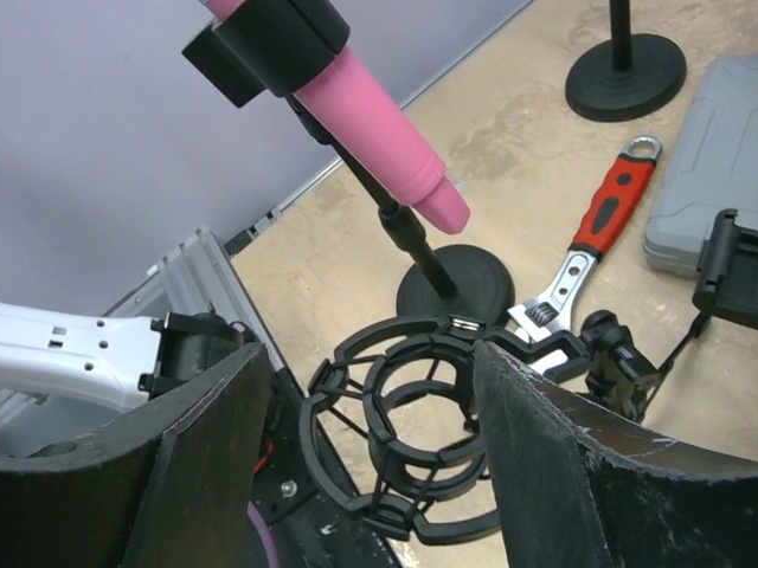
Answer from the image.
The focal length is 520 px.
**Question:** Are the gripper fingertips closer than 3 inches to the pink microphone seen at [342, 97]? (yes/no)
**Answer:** No

